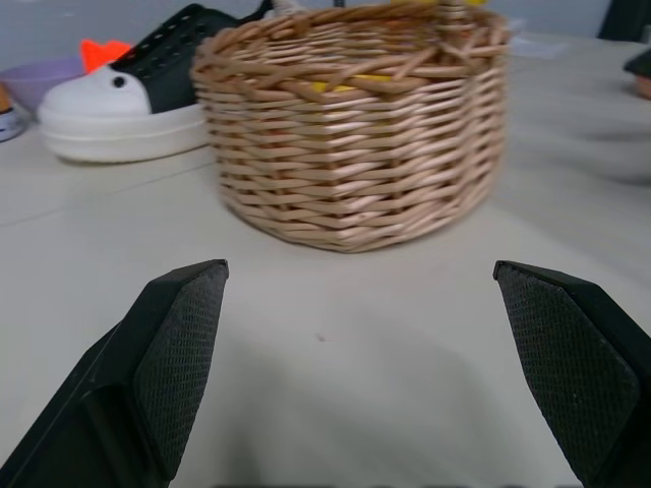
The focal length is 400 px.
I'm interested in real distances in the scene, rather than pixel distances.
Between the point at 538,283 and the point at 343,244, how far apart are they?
14.3 cm

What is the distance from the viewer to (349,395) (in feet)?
0.498

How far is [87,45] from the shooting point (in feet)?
1.362

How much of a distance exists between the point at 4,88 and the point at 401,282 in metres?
0.482

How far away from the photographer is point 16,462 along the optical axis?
0.051 m

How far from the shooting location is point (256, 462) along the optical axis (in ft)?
0.438

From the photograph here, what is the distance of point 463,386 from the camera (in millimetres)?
152

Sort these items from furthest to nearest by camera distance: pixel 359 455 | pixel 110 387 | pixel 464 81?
1. pixel 464 81
2. pixel 359 455
3. pixel 110 387

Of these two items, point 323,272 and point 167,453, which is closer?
point 167,453

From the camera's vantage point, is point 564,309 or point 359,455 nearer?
point 564,309

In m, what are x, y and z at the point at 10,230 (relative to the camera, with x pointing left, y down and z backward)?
(0.216, -0.012, -0.270)

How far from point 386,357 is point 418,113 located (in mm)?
113

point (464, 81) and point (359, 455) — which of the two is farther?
point (464, 81)

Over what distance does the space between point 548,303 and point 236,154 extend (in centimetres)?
18.3

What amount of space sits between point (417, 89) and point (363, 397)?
13.5 cm

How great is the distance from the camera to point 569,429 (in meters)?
0.073

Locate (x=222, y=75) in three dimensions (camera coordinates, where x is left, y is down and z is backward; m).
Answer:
(0.053, -0.087, -0.203)

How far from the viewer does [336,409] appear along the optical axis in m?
0.148

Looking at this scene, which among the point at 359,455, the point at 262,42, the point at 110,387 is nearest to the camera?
the point at 110,387

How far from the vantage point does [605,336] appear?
6.4cm

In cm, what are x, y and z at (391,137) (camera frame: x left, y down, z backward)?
(-3.1, -5.2, -19.0)

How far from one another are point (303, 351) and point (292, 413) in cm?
2.9

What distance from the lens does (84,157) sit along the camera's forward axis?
1.124ft
